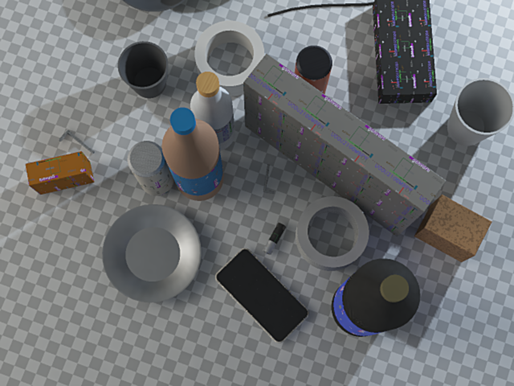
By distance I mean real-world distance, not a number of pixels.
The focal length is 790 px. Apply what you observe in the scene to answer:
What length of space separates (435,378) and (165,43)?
67.4 centimetres

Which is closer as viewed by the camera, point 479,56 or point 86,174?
point 86,174

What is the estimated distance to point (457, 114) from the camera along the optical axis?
1155mm

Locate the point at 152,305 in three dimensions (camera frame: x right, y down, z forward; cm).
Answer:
(-15.8, 17.0, 120.2)

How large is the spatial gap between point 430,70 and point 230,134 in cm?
33.0

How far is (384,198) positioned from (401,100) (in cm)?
23.0

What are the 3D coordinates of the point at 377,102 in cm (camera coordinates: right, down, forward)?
(19.3, -14.5, 127.1)

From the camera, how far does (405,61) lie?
4.074 ft

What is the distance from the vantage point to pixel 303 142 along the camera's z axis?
111.9 centimetres

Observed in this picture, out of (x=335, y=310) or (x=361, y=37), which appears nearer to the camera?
(x=335, y=310)

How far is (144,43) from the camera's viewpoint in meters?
1.212

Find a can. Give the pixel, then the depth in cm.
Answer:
(150, 167), 110.9 cm

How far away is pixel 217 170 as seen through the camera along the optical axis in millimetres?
1122

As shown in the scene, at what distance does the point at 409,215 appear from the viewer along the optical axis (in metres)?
1.082

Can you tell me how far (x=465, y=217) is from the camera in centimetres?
115.3

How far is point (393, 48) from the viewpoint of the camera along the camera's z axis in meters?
1.246

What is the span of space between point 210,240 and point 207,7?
0.386m

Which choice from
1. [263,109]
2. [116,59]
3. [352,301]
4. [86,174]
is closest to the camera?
[352,301]
